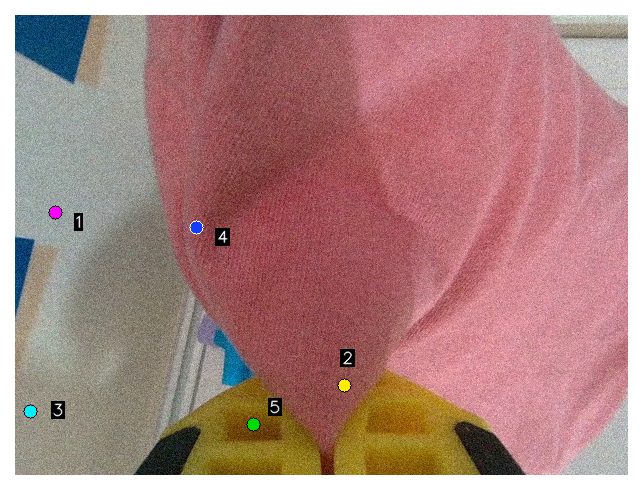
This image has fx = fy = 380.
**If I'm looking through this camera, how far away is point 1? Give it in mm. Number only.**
256

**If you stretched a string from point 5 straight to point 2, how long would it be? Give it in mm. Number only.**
19

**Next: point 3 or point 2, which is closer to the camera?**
point 2

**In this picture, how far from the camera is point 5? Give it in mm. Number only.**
69

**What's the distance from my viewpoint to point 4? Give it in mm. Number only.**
67

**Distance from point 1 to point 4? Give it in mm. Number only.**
249

